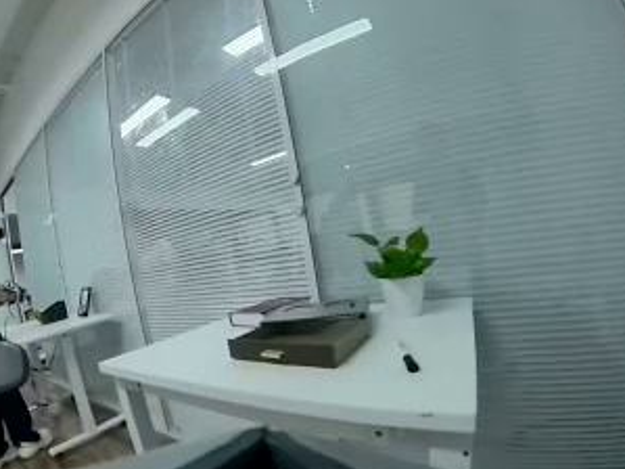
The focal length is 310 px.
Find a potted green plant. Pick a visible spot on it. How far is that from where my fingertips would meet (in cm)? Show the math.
Where the fingertips would meet: pixel (261, 428), depth ≈ 10.7 cm
Potted green plant: pixel (402, 266), depth ≈ 68.9 cm
Ahead = object depth - fingertip depth = 68.9 - 10.7 = 58.2 cm
Right of the fingertips ≈ 28.2 cm
Down from the fingertips ≈ -8.2 cm
Straight-line distance = sqrt(ahead^2 + right^2 + down^2) = sqrt(58.2^2 + 28.2^2 + (-8.2)^2) = 65.2 cm
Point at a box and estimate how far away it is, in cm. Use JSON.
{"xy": [337, 344], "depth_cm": 49.3}
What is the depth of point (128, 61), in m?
1.364
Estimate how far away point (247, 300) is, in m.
1.203
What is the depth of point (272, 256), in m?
1.109
